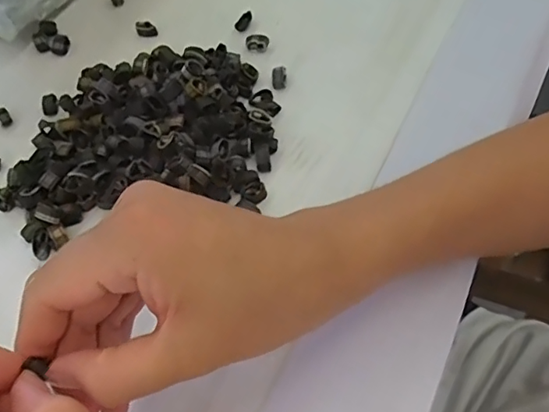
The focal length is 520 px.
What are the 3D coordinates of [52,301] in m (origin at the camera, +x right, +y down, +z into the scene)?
(-0.088, 0.038, 0.205)

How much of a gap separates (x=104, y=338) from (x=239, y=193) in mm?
139

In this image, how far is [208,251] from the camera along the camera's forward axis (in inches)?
7.95

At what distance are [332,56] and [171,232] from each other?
0.921 feet

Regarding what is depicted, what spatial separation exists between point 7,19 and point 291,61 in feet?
0.742

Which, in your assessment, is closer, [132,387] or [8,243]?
[132,387]

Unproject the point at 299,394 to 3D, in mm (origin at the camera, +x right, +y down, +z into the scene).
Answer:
(13, 103, 286)

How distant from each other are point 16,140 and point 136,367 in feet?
0.822

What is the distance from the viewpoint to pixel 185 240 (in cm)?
19.8

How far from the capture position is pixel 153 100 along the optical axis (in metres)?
0.371

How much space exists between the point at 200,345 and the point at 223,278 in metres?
0.031

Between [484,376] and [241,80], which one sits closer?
[241,80]

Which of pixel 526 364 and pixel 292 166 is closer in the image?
pixel 292 166

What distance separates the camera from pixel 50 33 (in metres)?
0.443

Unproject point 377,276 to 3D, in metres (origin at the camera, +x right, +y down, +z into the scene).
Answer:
(0.049, 0.034, 0.251)

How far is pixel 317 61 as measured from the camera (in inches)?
16.71

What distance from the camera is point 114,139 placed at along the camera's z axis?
0.359 meters

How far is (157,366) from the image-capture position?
0.209m

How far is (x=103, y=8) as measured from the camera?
18.29 inches

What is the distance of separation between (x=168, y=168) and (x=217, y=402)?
15.4 cm

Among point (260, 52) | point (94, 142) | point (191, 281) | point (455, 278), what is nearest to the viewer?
point (191, 281)

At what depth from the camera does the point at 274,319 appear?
22.0 cm

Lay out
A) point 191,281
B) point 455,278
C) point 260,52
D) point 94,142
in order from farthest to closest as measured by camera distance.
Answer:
point 260,52
point 94,142
point 455,278
point 191,281
